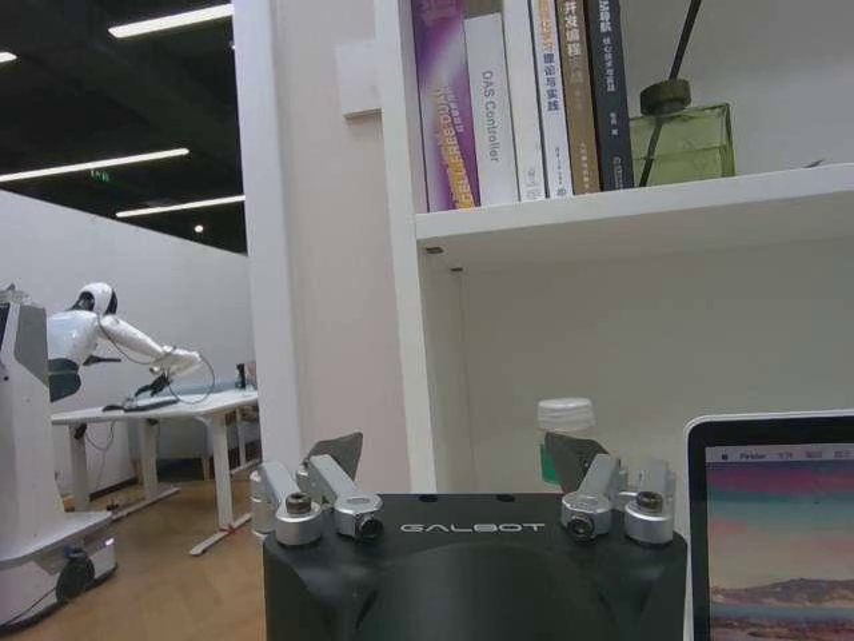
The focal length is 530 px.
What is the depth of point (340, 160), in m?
0.647
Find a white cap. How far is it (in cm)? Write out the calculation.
Position in the image: (563, 418)
Endpoints: (537, 415), (594, 415)
Apparent size = 594 - 537 = 57 px
Physical size ~ 4.0 cm
Distance from the camera = focal length * physical size / apparent size = 530 * 4.0 / 57 = 37.2 cm
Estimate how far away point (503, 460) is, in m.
0.595
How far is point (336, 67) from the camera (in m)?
0.648
